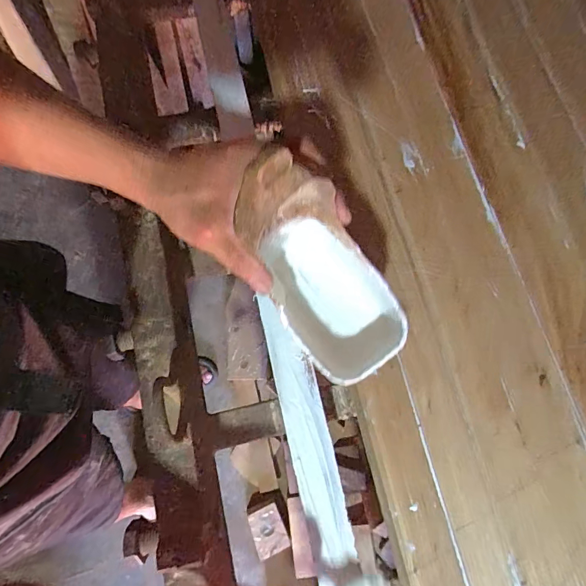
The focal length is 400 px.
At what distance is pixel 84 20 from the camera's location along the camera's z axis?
1261mm

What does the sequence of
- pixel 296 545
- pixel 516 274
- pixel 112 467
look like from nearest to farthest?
pixel 516 274
pixel 112 467
pixel 296 545

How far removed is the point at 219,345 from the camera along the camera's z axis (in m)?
1.277

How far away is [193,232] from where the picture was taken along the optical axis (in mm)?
295

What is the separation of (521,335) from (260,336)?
0.812m

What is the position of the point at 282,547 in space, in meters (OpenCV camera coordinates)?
(-0.028, 0.683, 1.064)

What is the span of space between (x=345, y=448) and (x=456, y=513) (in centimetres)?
64.3

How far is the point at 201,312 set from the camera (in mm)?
1309

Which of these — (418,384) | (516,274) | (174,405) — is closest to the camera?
(174,405)

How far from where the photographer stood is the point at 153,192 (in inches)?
11.53

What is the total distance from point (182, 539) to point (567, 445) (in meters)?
0.485

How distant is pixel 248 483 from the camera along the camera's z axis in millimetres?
1167

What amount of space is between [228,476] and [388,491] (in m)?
0.814

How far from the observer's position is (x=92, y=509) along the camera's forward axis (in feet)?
2.213

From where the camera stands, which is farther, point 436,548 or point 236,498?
point 236,498

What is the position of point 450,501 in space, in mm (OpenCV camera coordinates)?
(196, 259, 492)

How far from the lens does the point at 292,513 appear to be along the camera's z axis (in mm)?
1112

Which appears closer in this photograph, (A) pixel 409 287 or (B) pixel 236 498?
(A) pixel 409 287

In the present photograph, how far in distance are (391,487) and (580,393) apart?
292mm

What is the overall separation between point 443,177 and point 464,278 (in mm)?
168

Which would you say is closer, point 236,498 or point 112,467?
point 112,467

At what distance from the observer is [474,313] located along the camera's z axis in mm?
561

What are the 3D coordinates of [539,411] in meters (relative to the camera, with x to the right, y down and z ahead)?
(0.323, 0.156, 0.520)
